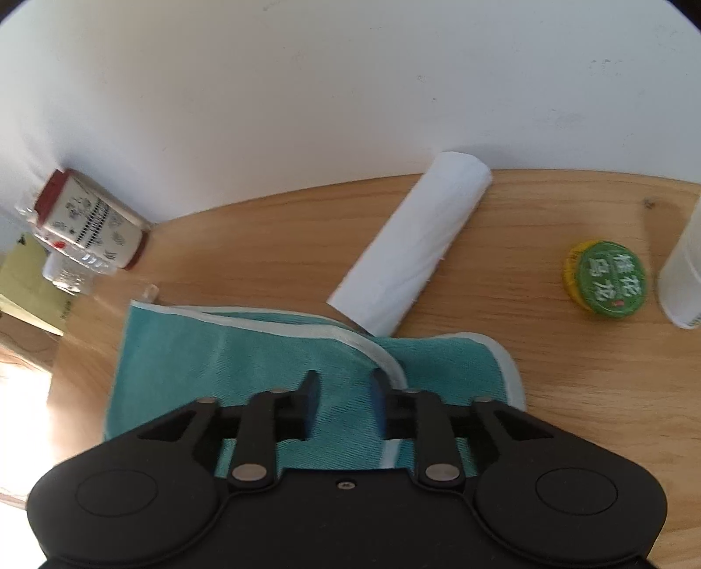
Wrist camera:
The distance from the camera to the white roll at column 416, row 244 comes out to 17 cm.
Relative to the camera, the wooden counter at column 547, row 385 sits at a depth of 13 cm.
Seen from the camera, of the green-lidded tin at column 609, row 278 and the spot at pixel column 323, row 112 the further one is the spot at pixel column 323, row 112.
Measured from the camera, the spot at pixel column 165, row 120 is 22 cm away.
